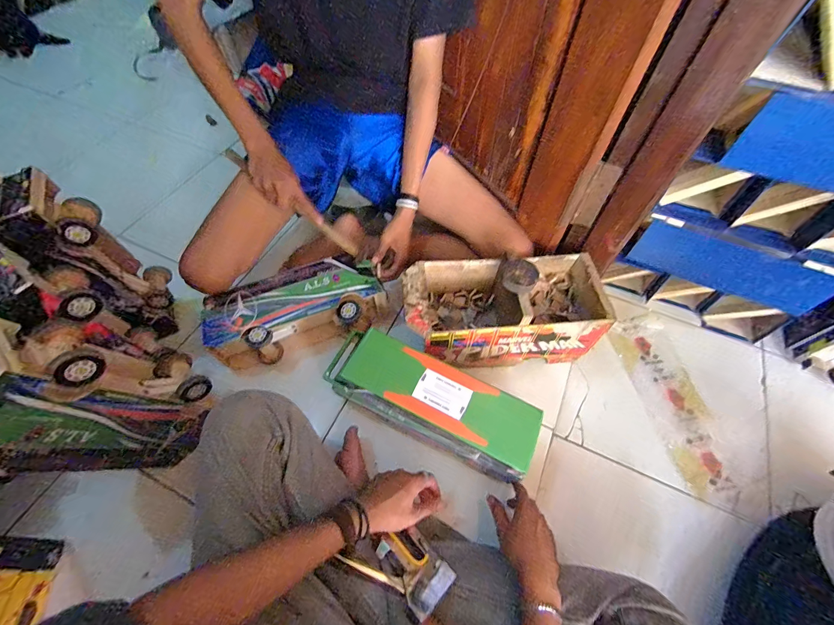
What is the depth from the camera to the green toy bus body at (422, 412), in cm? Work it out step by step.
Opposite edges: (336, 353), (534, 452)
Real size across the line of sight ≈ 38.6 cm
Size in the image = √((534 - 336)² + (452 - 353)²) = 221 px
Focal length ≈ 350 px
Depth = focal length · real size / size in the image = 350 · 38.6 / 221 = 61.1 cm
